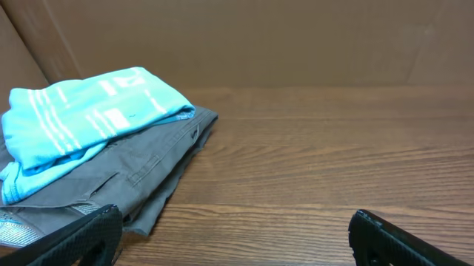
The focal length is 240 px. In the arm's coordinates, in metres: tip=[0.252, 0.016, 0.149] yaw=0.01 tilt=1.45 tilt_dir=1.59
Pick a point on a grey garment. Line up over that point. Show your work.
Grey garment: at (129, 176)
Where the gripper would land: below the picture
Error right in the picture ≈ -0.115 m
Error up in the picture ≈ 0.122 m
Picture right, in the arm's axes = (cos(yaw), sin(yaw)) = (cos(0.01), sin(0.01)) = (1.000, 0.010)
Picture up, in the arm's axes = (-sin(yaw), cos(yaw)) = (-0.010, 1.000)
Move = error right × picture right + error up × picture up = -0.115 × (1.000, 0.010) + 0.122 × (-0.010, 1.000) = (-0.116, 0.121) m
New position = tip + move = (0.252, 0.016) + (-0.116, 0.121) = (0.136, 0.137) m
Distance to move = √((-0.116)² + 0.121²) = 0.168 m
Lined up before moving (within 0.02 m)? 0.168 ≥ 0.02, so no
